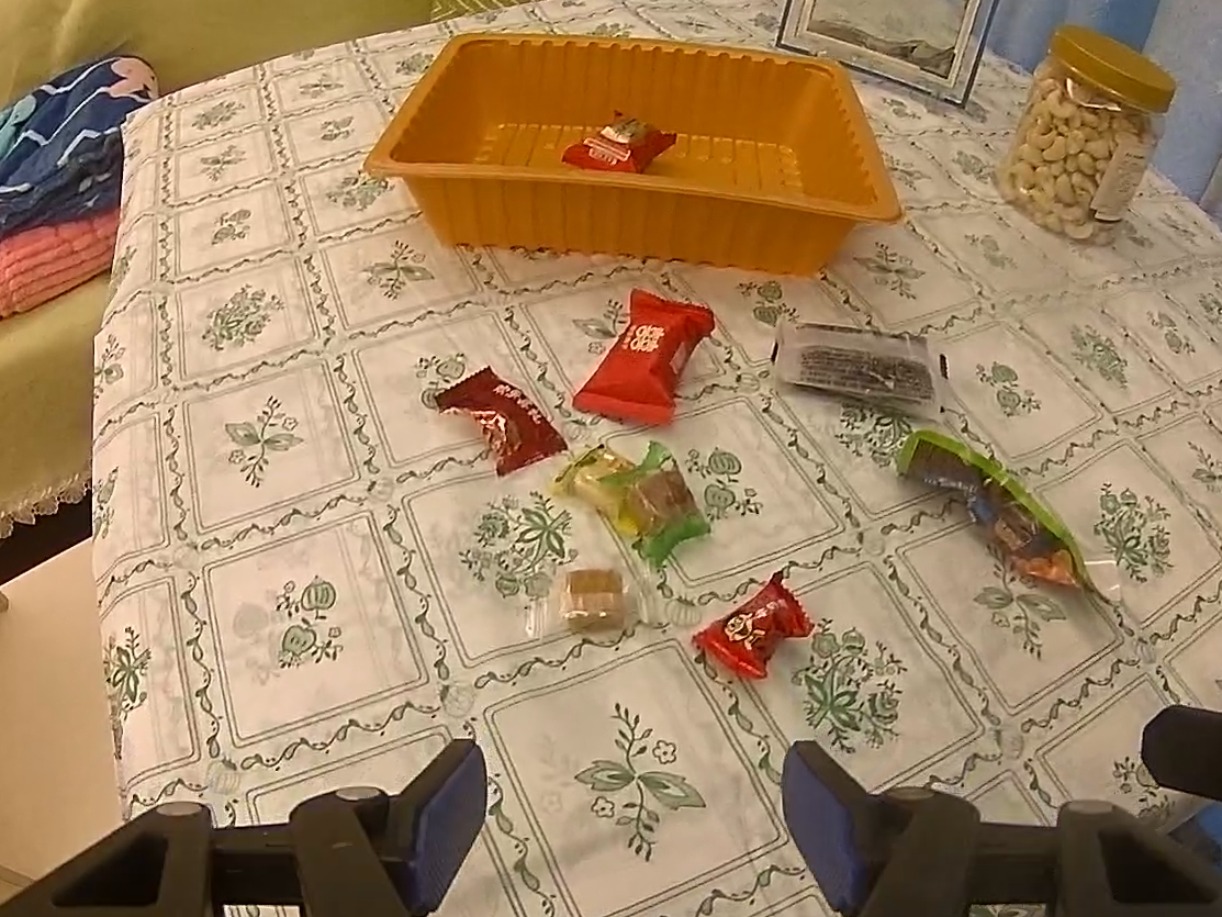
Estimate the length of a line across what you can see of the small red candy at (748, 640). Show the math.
Actual size ≈ 3.5 cm
Endpoints: (720, 662), (799, 603)
Size in the image = √((799 - 720)² + (662 - 603)²) = 99 px
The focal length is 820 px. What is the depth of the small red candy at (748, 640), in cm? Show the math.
Distance = focal length · actual size / size in the image = 820 · 3.5 / 99 = 29.0 cm
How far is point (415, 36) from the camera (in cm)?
61.8
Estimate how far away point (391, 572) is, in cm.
30.4
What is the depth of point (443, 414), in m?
0.351
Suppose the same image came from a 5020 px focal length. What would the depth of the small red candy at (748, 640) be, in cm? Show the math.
Distance = focal length · actual size / size in the image = 5020 · 3.5 / 99 = 177.5 cm
